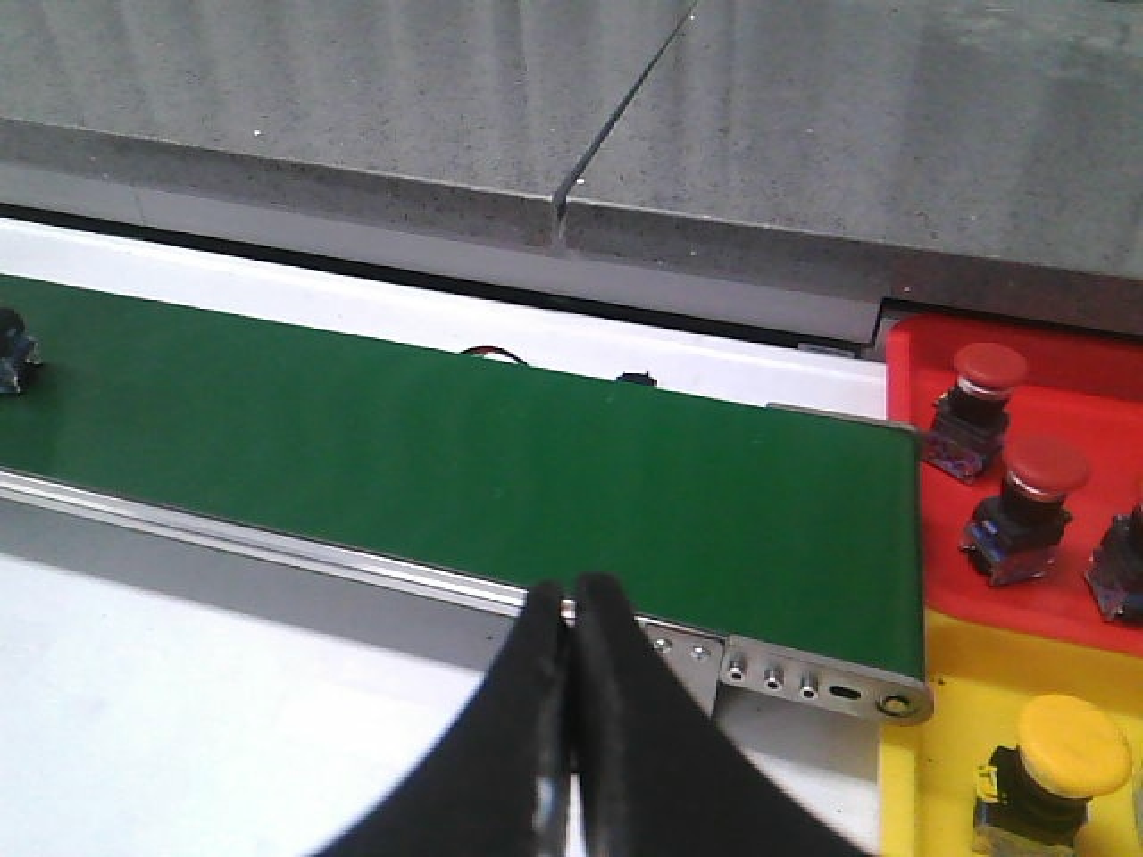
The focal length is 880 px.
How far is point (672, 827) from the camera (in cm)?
6.3
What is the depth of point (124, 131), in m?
0.67
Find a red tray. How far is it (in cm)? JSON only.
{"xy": [1081, 397], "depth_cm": 57.5}
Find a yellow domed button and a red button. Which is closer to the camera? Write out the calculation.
Yellow domed button: pixel (1074, 748), depth ≈ 31.2 cm
Red button: pixel (990, 365), depth ≈ 47.7 cm
Depths: 31.2 < 47.7
Closer: yellow domed button
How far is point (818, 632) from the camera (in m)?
0.36
